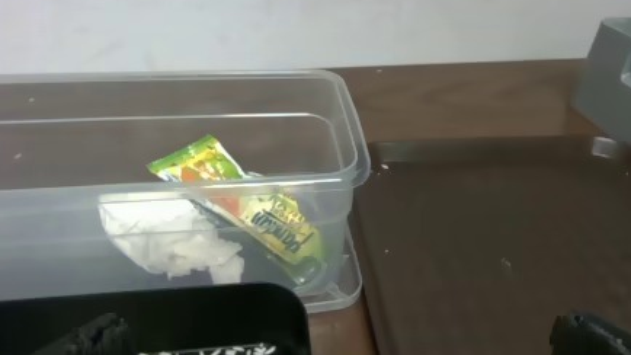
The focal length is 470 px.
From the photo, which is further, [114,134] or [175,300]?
[114,134]

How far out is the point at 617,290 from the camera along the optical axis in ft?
0.994

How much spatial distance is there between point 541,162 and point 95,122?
377 mm

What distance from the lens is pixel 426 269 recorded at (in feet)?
1.044

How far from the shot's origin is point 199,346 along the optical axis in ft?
0.873

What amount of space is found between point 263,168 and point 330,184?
0.477ft

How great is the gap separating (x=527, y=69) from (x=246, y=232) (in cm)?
51.9

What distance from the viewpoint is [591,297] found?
298 millimetres

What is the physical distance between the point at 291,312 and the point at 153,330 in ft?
0.247

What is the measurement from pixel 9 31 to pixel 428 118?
462 millimetres

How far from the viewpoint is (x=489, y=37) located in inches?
24.31

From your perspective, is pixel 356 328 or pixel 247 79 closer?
pixel 356 328

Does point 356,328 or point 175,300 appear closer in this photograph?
point 175,300

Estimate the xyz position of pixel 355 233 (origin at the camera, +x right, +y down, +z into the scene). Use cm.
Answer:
(3.0, 4.1, 34.6)

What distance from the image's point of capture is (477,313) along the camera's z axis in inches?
11.36

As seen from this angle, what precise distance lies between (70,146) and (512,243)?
328 mm

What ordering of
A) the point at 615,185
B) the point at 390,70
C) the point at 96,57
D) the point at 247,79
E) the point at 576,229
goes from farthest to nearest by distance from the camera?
the point at 390,70 > the point at 96,57 > the point at 615,185 > the point at 576,229 > the point at 247,79

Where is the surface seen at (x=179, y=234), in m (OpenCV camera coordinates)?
(-0.071, 0.030, 0.252)

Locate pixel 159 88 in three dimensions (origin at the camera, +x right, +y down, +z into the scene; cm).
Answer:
(-10.7, -6.1, 32.8)

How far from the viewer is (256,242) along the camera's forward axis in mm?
263

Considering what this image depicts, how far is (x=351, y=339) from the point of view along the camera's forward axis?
0.273m

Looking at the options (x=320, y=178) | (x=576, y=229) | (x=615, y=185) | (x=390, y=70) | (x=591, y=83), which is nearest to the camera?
(x=320, y=178)

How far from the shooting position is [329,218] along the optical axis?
0.841 ft
